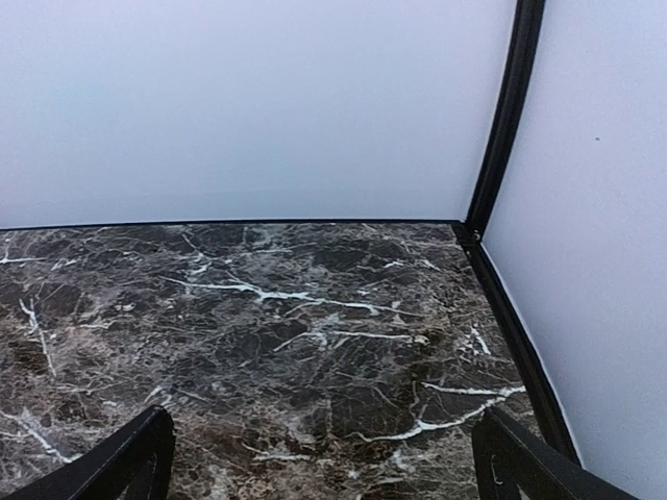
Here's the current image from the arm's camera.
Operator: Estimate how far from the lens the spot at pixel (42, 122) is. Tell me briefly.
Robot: It's 421 mm away.
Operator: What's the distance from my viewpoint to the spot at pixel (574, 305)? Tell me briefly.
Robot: About 338 mm from the camera.
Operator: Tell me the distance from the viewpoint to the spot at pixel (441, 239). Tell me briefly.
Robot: It's roughly 518 mm from the lens.
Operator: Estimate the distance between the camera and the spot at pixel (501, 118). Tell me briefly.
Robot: It's roughly 454 mm from the lens.
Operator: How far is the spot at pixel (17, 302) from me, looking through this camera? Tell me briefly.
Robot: Roughly 374 mm.
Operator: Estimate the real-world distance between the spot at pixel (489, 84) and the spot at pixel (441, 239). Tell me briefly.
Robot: Close to 244 mm.
